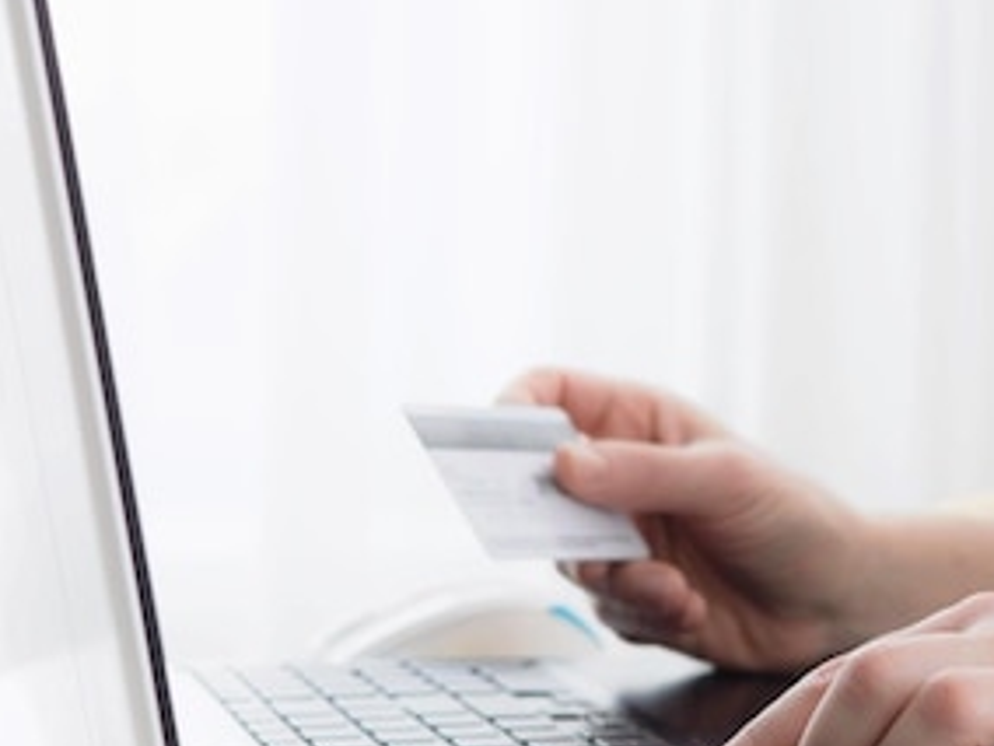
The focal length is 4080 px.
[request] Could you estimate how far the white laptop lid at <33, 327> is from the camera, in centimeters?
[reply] It's roughly 79.5 centimeters from the lens.
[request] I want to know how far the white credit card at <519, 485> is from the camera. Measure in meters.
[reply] 1.183 meters.
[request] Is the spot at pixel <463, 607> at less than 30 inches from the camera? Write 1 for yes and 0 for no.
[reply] 0
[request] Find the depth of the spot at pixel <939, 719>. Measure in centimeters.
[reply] The depth is 86.3 centimeters.
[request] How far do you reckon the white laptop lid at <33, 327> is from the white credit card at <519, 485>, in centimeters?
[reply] approx 39.8 centimeters
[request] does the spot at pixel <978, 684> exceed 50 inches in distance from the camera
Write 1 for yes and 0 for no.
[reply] 0
